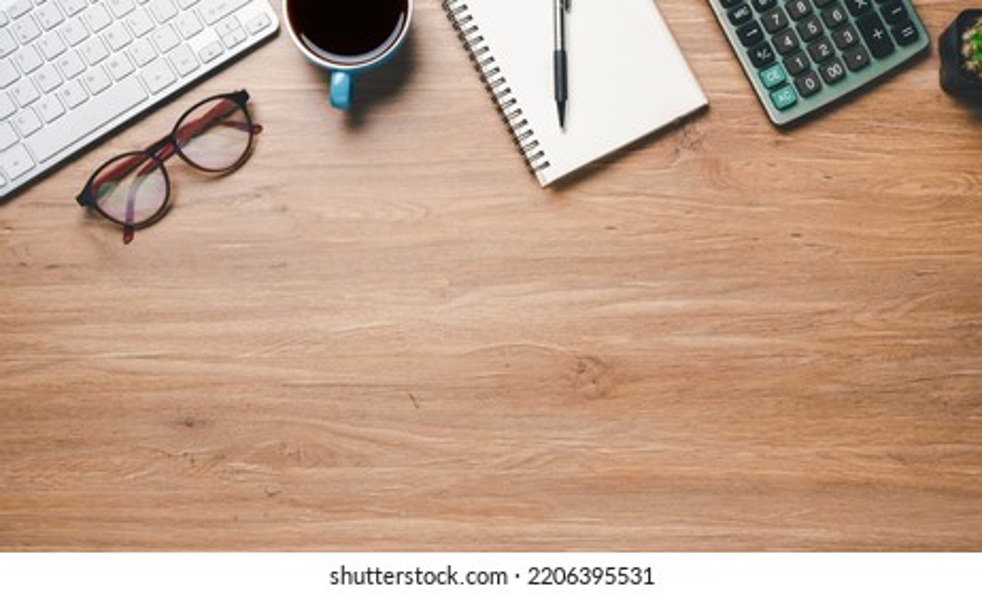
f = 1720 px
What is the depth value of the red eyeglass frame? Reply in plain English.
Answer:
About 1.24 metres from the camera.
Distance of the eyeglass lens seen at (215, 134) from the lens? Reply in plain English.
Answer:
The camera is 1.24 metres from the eyeglass lens seen at (215, 134).
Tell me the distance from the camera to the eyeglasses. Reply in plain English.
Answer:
It's roughly 1.24 metres from the lens.
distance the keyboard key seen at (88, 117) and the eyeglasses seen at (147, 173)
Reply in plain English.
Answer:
About 0.06 metres, straight-line.
